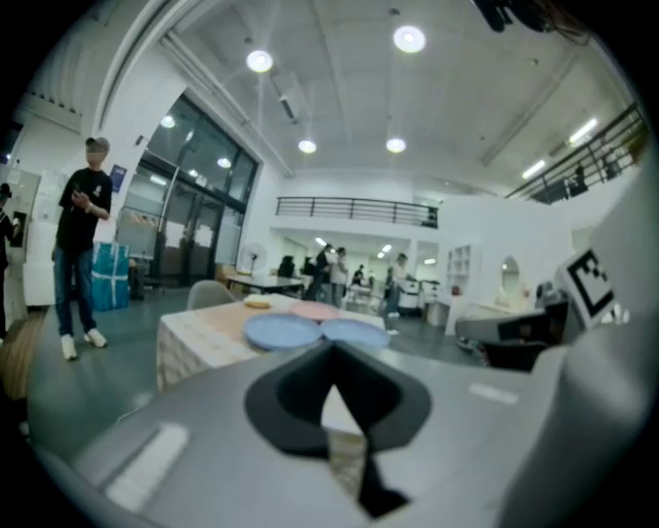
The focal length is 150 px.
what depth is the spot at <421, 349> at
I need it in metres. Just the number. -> 1.95
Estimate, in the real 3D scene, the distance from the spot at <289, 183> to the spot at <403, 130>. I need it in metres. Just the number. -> 4.66
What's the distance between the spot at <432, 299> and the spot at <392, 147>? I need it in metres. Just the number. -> 4.43
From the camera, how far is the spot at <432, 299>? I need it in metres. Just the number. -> 3.20
